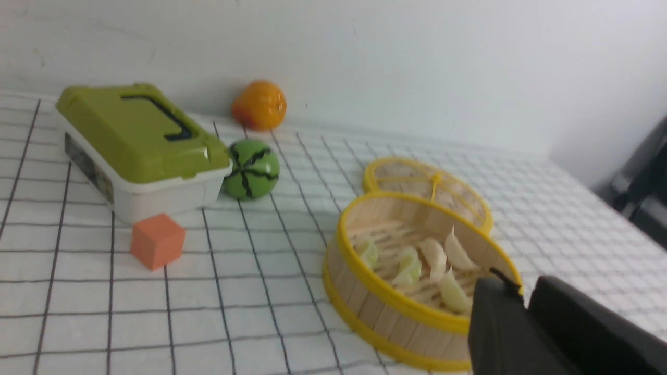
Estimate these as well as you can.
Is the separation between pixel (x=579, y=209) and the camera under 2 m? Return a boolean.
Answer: True
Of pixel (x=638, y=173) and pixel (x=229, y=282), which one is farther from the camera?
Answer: pixel (x=638, y=173)
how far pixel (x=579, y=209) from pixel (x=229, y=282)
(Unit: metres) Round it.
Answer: 0.84
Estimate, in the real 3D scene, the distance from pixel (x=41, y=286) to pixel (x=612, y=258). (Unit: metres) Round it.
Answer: 0.90
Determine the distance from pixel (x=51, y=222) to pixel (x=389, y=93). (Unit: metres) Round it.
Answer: 0.63
